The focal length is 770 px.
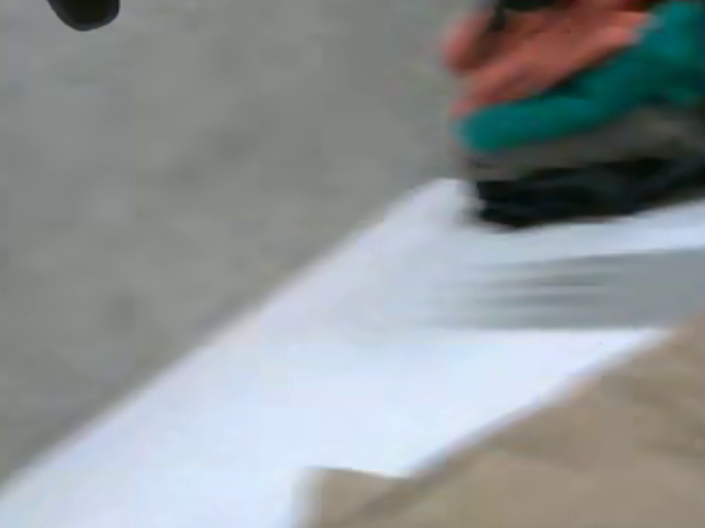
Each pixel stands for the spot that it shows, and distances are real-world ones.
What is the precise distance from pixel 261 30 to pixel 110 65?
0.19m

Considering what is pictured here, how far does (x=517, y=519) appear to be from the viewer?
1.026 ft

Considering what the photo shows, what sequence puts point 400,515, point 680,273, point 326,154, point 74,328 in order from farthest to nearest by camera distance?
point 326,154 > point 74,328 > point 680,273 > point 400,515

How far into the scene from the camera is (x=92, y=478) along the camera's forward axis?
0.58 metres

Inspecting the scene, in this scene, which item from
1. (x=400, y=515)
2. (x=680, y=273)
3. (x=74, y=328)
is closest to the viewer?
(x=400, y=515)

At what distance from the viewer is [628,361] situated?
1.267ft

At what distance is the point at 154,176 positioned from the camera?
0.76 metres

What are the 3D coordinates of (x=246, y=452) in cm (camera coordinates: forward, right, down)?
(49.5, -6.6, 11.8)

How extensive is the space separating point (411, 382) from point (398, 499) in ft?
0.40

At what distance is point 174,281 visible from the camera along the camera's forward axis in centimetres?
76.7

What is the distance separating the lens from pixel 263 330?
727 millimetres

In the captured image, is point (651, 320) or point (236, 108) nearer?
point (651, 320)

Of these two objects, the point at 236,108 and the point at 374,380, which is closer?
the point at 374,380

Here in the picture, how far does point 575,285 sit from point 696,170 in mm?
122

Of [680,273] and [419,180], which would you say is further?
[419,180]

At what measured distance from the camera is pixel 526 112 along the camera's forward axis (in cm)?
58.1

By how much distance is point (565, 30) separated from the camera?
0.53 meters

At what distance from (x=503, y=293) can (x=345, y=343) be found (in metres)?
0.13

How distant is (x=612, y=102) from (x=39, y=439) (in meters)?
0.54

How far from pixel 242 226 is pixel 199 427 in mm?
296

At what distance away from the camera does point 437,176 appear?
101.5cm

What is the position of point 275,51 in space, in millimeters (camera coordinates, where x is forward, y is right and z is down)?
(861, -88, -243)

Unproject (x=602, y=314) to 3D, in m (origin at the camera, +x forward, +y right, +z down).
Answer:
(0.446, 0.147, 0.029)
